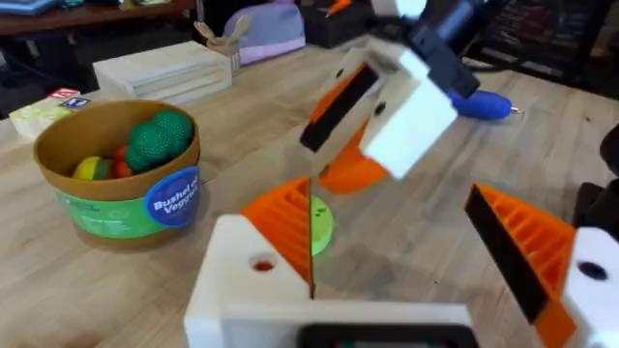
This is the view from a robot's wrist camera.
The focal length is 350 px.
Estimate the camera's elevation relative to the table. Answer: 29 cm
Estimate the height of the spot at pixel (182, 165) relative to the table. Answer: 9 cm
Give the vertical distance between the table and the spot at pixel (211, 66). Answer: 4 cm
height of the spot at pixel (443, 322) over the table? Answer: 23 cm
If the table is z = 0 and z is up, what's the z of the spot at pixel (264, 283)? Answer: 22 cm
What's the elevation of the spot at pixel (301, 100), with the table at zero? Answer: 0 cm
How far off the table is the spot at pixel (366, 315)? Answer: 23 cm
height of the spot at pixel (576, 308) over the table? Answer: 22 cm
